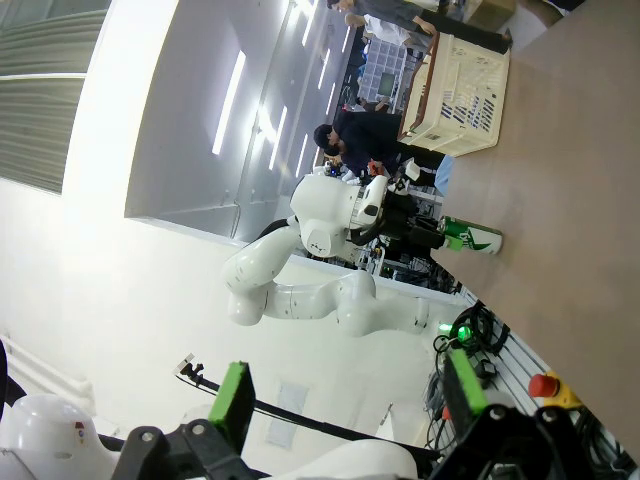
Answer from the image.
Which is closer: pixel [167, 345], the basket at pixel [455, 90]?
basket at pixel [455, 90]

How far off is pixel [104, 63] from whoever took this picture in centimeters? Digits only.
238

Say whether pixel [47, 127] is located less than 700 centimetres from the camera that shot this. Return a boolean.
true

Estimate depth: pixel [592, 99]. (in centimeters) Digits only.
40

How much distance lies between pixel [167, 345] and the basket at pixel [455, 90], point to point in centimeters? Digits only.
206

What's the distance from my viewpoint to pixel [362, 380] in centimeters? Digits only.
186

